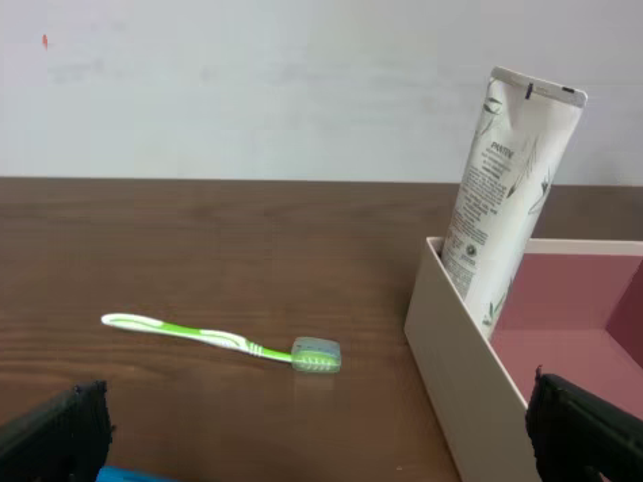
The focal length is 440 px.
Say how far the tool tip is from the white tube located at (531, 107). Use m. Just the number.
0.217
Please say distance from gripper finger tip until the green-and-white toothbrush. Use m. Just the number.
0.229
